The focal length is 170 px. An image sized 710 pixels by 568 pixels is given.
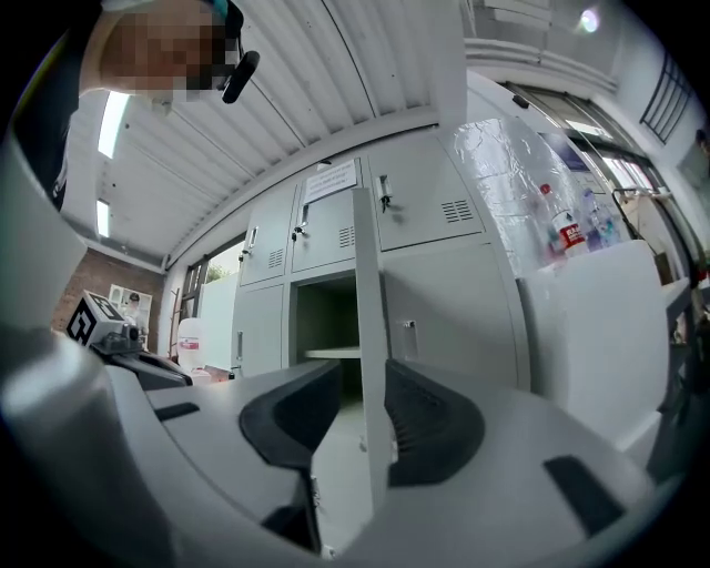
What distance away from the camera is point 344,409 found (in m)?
0.478

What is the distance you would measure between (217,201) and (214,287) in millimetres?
1311

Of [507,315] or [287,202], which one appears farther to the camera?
[287,202]

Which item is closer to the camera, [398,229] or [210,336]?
[398,229]

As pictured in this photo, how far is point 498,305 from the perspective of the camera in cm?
28.4

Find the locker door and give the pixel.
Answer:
(372, 323)

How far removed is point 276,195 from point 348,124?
123.5 centimetres

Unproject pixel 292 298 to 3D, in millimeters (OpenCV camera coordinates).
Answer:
(-202, 59, 496)

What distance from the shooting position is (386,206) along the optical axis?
0.441m

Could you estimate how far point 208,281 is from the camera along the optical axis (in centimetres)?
238.8

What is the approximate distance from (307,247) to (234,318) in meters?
0.423

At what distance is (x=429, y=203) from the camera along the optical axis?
40.4 centimetres

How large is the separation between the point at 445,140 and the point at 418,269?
495 millimetres

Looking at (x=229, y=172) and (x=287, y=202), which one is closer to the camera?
(x=287, y=202)

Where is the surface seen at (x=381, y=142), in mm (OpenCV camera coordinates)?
(205, -1207, 1222)

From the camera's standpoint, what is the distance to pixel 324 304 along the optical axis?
24.72 inches

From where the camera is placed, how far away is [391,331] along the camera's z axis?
35.5 centimetres

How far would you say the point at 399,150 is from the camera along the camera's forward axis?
0.495m
